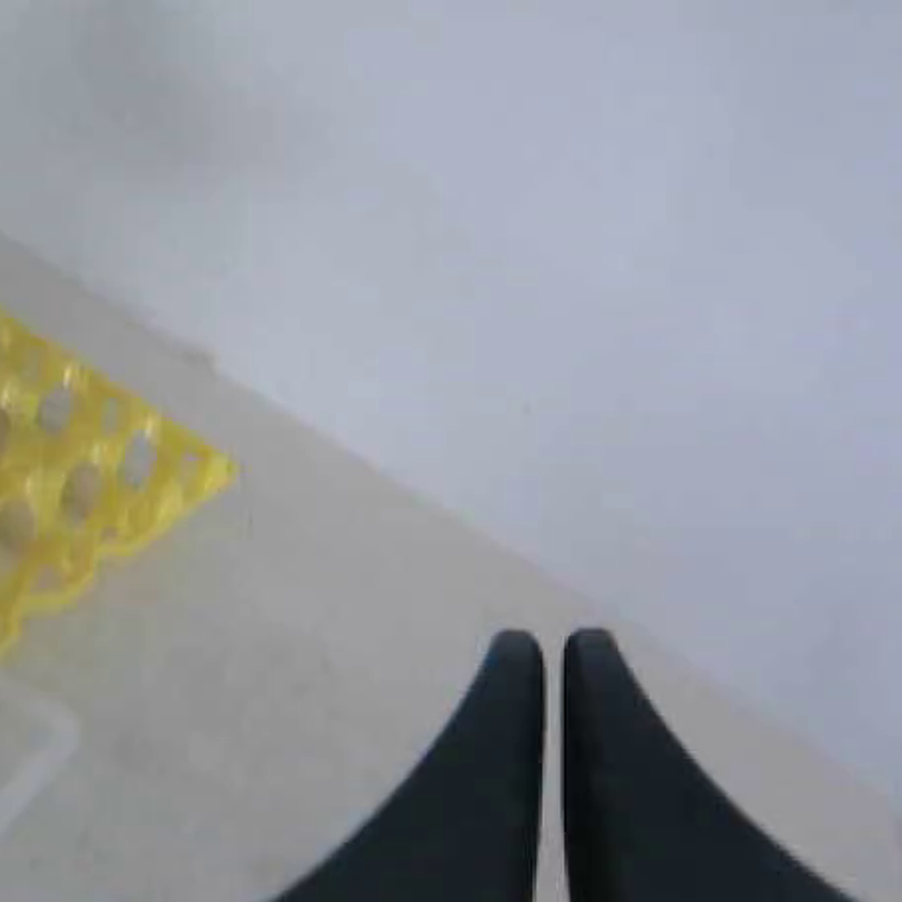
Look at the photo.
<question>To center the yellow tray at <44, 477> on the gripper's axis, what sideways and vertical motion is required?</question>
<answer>Left by 23 centimetres; down by 10 centimetres.</answer>
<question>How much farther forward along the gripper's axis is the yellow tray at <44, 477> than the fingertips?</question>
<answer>Roughly 32 centimetres.</answer>
